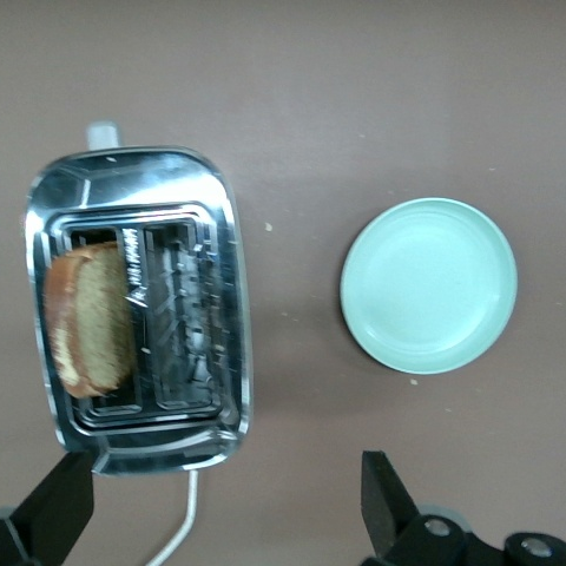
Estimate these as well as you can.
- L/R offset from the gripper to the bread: Left 10.5cm
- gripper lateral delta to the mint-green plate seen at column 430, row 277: Right 20.9cm
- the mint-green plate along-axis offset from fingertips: 36.6cm
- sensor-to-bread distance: 30.9cm
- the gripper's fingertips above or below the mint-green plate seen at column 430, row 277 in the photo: Below
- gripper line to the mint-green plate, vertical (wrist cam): Up 4.2cm
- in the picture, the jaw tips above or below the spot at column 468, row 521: Above
